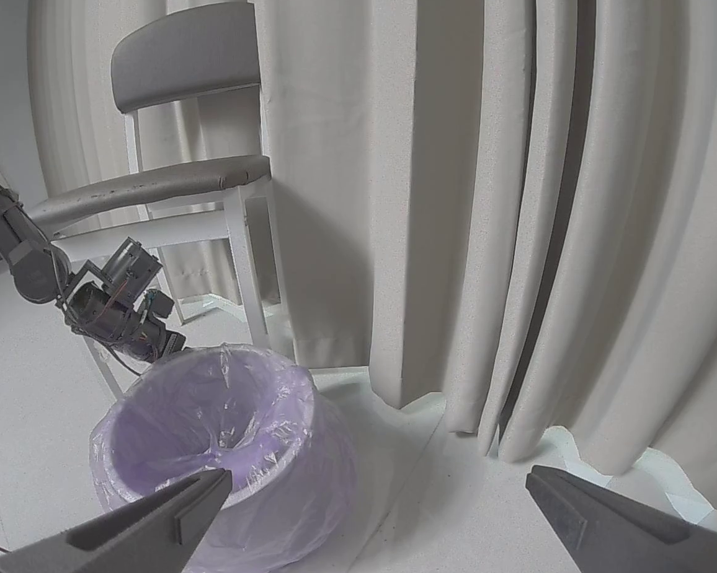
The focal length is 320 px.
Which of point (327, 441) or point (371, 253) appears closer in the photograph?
point (327, 441)

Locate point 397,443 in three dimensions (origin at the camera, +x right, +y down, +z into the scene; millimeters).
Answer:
(68, 274, 520)

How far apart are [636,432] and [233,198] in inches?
25.64

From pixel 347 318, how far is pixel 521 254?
0.37 meters

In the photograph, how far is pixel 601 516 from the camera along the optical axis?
49mm

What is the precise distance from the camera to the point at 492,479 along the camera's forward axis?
0.44 meters

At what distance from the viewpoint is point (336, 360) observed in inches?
26.41

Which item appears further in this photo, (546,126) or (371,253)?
(371,253)

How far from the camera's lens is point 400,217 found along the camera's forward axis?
41.4cm

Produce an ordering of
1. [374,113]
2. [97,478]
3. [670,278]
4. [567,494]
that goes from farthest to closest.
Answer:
[374,113] > [670,278] > [97,478] > [567,494]

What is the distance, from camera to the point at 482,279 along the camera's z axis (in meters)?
0.38

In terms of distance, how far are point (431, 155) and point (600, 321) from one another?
1.044 feet

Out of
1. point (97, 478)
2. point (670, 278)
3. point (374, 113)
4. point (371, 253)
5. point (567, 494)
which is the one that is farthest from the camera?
point (371, 253)

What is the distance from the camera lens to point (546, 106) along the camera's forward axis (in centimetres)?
24.9

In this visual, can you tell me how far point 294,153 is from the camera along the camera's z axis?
1.580ft

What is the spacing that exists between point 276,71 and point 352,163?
0.18 m

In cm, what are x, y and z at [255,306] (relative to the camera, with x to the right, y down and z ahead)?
(-15.9, 3.0, 48.5)

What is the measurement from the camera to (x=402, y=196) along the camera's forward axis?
1.309 ft

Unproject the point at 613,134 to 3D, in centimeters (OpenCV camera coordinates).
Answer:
(22.8, -14.3, 22.7)

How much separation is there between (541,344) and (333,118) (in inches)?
16.81

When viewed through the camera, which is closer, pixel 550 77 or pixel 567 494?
pixel 567 494

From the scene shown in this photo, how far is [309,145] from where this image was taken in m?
0.48

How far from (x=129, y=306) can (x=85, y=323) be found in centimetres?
5.5
